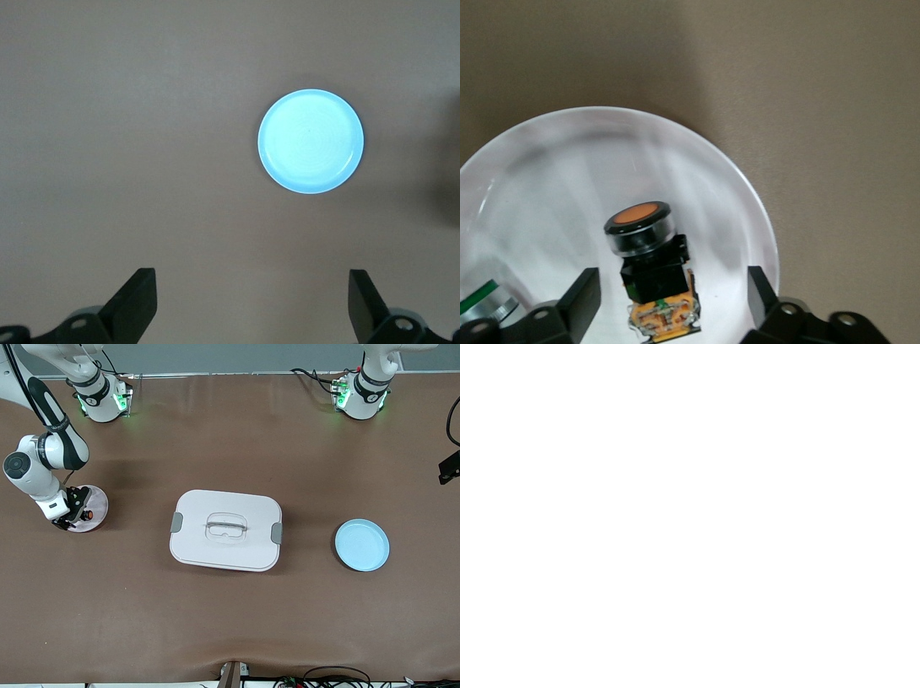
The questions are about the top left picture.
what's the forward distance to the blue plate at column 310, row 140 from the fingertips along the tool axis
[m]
Around 0.436 metres to go.
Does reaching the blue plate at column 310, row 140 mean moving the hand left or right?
Right, that's it.
